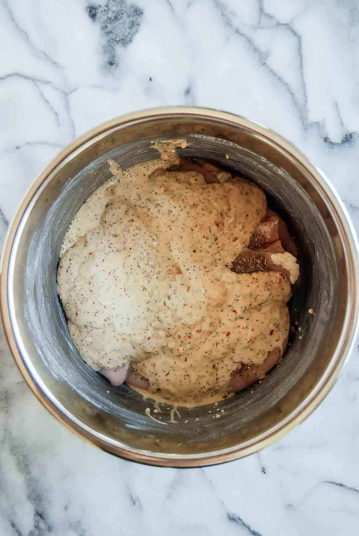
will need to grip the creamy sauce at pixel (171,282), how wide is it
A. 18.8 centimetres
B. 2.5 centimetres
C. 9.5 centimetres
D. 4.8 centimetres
A

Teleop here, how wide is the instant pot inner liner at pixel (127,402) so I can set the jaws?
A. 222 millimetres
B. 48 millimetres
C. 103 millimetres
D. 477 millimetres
A

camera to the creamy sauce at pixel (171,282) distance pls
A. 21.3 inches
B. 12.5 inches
A

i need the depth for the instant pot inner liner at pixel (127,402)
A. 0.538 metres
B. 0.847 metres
A

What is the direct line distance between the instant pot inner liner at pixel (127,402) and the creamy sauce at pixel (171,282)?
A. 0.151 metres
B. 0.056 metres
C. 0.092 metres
C

